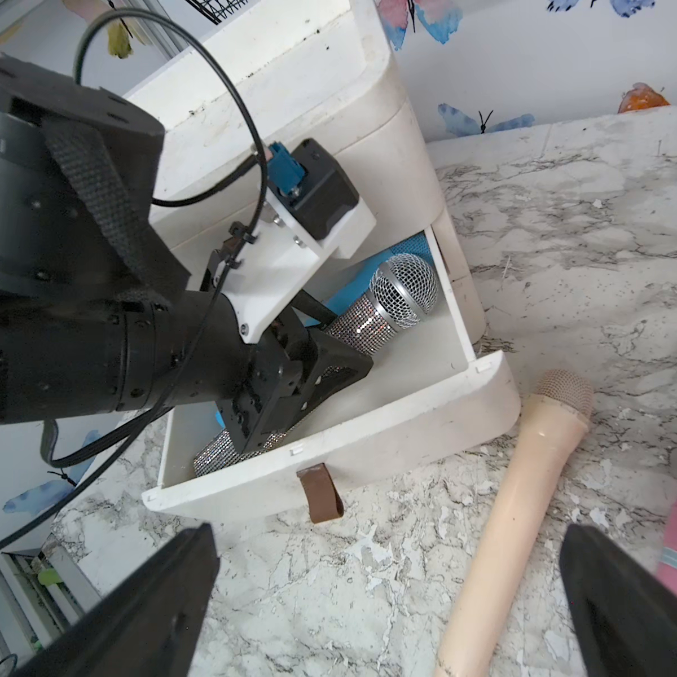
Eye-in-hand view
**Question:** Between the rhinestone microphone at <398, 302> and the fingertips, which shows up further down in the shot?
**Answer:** the fingertips

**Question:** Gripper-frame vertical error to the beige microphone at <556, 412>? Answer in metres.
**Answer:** down: 0.08 m

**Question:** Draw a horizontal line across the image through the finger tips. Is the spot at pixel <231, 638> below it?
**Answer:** yes

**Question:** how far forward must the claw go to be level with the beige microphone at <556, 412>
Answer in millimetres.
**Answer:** 163 mm

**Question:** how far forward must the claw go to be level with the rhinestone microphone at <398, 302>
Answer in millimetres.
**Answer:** 164 mm

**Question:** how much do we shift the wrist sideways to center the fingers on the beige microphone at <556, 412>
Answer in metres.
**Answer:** right: 0.13 m

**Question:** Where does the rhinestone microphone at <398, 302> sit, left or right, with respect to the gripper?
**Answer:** right

